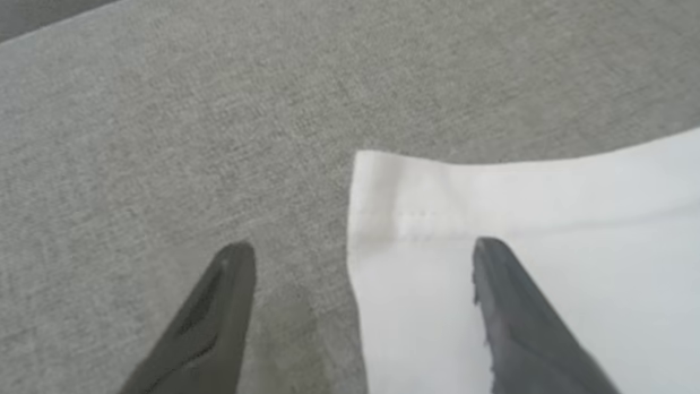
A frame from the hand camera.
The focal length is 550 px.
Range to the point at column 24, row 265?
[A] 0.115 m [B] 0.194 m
A
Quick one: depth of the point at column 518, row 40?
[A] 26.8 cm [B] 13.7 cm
B
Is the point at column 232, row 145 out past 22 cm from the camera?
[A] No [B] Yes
A
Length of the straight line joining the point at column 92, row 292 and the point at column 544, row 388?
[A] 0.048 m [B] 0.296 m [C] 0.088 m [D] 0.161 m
C
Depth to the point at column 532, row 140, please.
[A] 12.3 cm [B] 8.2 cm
A
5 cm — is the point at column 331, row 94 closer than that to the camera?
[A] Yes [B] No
B
